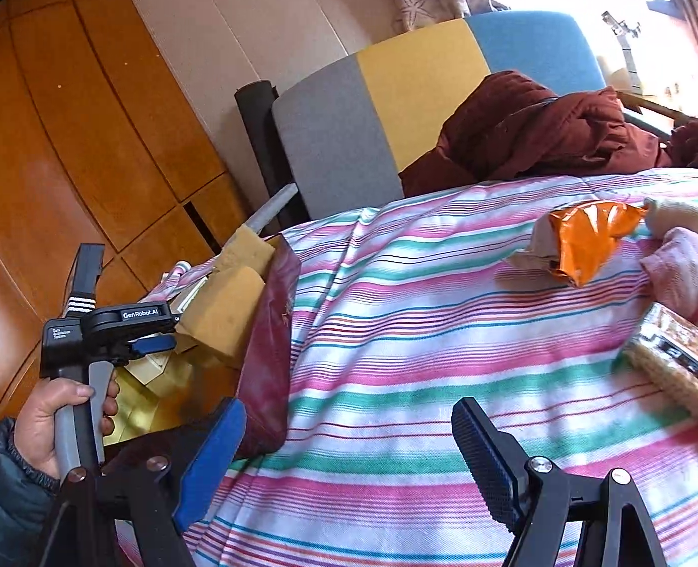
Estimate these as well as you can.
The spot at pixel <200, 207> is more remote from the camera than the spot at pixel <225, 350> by 105.3 centimetres.
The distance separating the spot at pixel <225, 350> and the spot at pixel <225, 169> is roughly 148.1 centimetres.
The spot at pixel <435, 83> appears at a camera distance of 75.8 centimetres.
